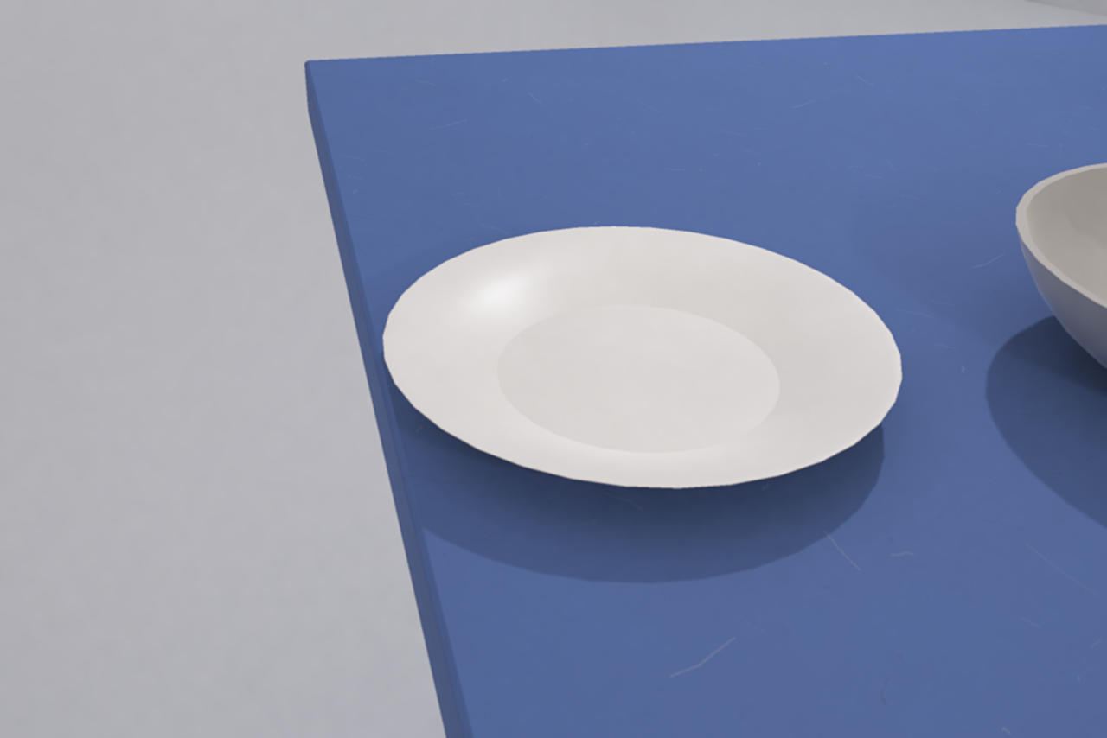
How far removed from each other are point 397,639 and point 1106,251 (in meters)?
0.868

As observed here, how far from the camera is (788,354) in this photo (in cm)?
39.2

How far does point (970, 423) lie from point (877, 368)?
3.4cm

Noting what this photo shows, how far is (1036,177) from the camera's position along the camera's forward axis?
0.541 metres

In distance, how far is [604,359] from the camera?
0.392 metres

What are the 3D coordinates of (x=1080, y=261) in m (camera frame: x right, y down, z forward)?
(0.181, -0.037, 0.430)

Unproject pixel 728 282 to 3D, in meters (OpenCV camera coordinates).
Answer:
(0.059, -0.029, 0.423)

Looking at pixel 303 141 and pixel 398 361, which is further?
pixel 303 141

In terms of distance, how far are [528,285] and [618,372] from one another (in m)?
0.053

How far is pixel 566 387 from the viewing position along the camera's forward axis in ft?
1.235

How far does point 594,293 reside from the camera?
0.424 metres

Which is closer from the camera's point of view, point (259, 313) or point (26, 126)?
point (259, 313)

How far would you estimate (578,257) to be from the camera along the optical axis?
43.2cm

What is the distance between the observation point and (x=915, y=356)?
0.407m

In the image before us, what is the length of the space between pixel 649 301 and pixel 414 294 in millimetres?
81

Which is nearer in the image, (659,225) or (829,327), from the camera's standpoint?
(829,327)

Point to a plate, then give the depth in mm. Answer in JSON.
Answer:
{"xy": [642, 357], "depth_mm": 393}

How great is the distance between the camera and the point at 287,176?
211.6 centimetres
